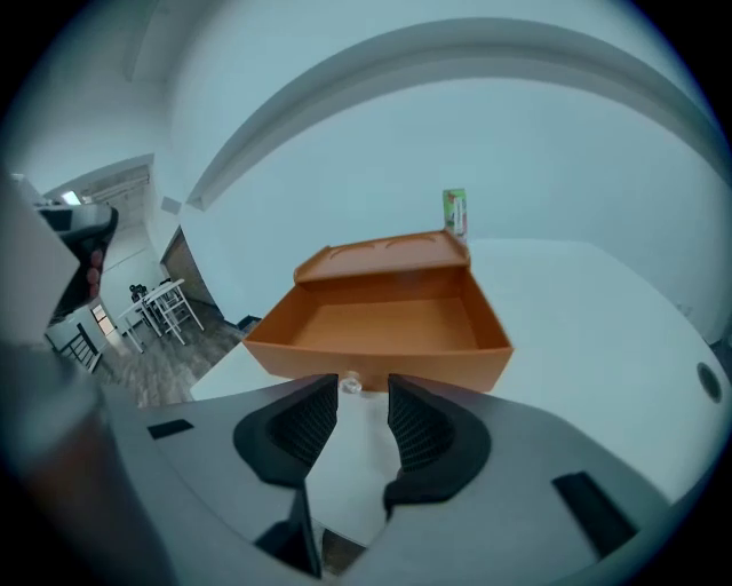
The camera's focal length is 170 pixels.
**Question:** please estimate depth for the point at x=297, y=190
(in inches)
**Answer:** About 31.5 inches.

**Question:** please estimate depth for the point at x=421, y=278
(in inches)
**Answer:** About 9.0 inches.

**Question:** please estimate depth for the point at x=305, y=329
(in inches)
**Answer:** About 10.5 inches.

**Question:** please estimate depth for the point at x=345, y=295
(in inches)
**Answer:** About 11.0 inches.

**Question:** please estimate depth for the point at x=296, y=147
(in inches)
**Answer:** About 26.5 inches.

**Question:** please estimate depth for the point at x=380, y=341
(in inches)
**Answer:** About 8.4 inches.

